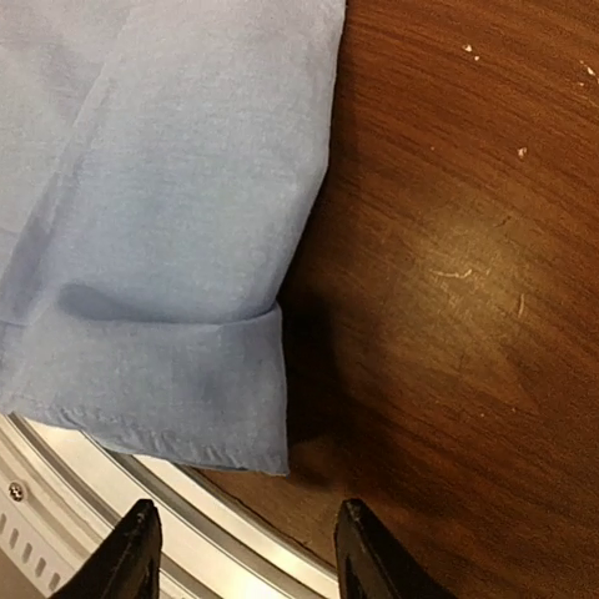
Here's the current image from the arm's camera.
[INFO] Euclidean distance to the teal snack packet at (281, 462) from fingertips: Not in view.
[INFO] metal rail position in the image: (86, 487)
